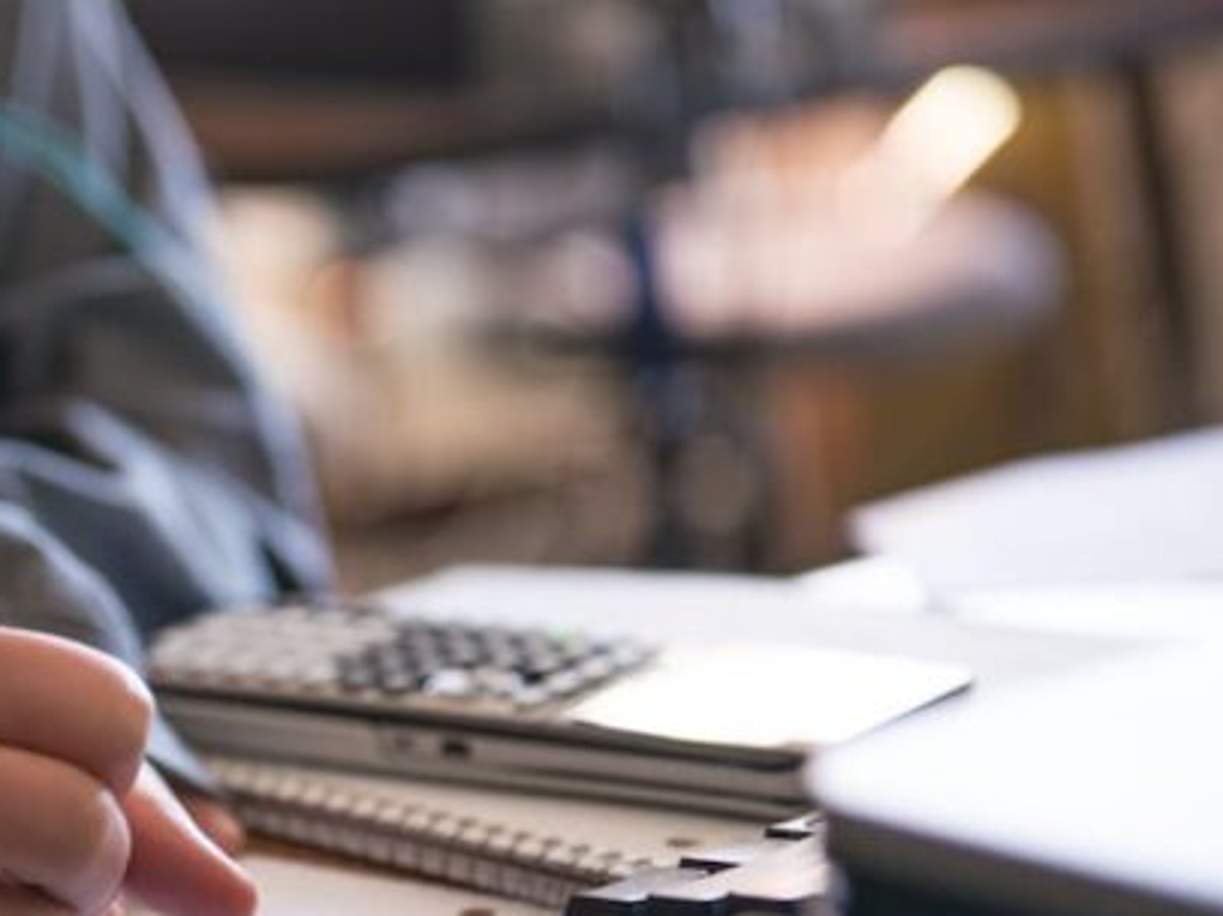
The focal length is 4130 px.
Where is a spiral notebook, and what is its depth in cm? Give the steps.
Position in the image: (465, 830)
Opposite edges: (230, 799), (760, 836)
Span in pixels = sqrt((760 - 230)**2 + (836 - 799)**2) = 531 px
True span ~ 11.0 cm
Distance from the camera = focal length * true span / span in pixels = 4130 * 11.0 / 531 = 85.6 cm
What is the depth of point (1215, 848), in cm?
56.2
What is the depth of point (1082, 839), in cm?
56.6
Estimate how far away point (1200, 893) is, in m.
0.550
